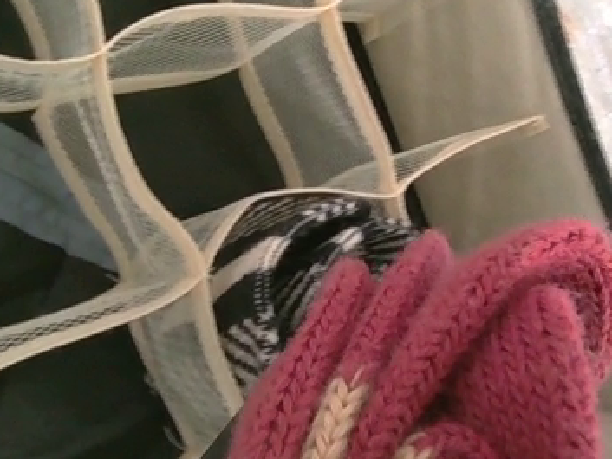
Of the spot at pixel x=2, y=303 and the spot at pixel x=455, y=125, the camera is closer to the spot at pixel x=2, y=303.
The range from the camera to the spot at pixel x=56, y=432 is 23.6 centimetres.
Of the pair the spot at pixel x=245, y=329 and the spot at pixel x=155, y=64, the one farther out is the spot at pixel x=155, y=64.
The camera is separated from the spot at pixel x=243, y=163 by 28.0 centimetres.
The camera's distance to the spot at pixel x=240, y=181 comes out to 27.9 centimetres.
